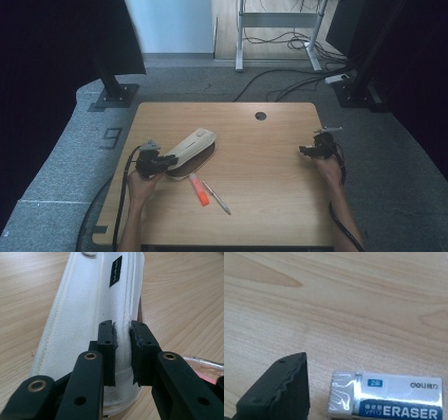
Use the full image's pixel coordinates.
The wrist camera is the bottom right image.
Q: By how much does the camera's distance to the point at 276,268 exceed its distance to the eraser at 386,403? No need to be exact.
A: 0.06 m
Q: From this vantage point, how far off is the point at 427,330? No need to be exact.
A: 0.12 m
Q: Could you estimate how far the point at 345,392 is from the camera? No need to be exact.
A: 0.10 m
